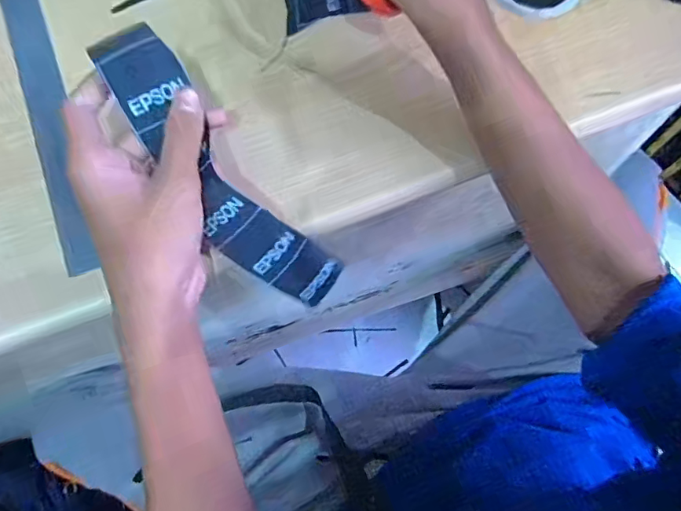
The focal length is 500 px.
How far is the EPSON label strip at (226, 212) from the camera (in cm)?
29.0
